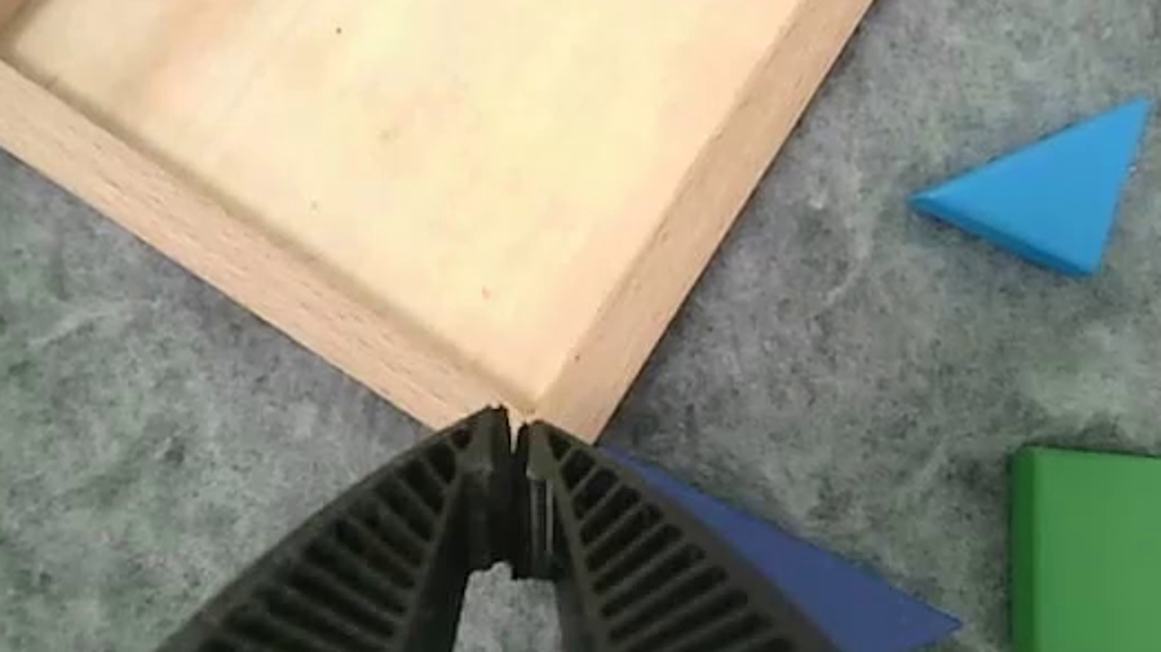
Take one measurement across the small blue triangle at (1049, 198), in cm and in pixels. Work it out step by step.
Actual span ≈ 2.4 cm
Endpoints: (1027, 147), (1083, 274)
Span in the image = sqrt((1083 - 1027)^2 + (274 - 147)^2) = 139 px
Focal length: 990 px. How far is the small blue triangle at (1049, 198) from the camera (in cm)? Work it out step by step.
Distance = focal length * actual span / span in the image = 990 * 2.4 / 139 = 17.1 cm
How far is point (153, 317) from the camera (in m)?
0.15
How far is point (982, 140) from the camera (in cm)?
17.7
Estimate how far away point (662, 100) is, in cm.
16.9
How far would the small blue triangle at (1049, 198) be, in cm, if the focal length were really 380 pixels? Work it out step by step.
Distance = focal length * actual span / span in the image = 380 * 2.4 / 139 = 6.6 cm
